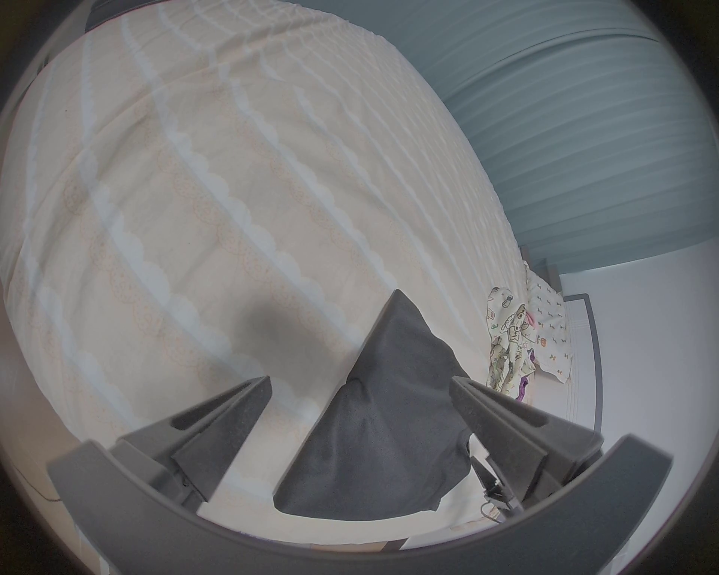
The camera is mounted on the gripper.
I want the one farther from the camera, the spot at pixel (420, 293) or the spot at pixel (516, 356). The spot at pixel (516, 356).
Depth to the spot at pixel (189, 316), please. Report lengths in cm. Around 10 cm.
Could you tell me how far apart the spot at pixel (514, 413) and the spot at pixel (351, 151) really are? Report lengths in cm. Around 28 cm.
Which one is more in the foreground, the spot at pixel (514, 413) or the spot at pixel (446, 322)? The spot at pixel (514, 413).
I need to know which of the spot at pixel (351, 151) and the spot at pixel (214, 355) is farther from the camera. The spot at pixel (351, 151).
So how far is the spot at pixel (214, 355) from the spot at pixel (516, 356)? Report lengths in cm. Around 58 cm.
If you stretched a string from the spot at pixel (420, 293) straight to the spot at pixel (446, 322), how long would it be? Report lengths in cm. Around 8 cm.
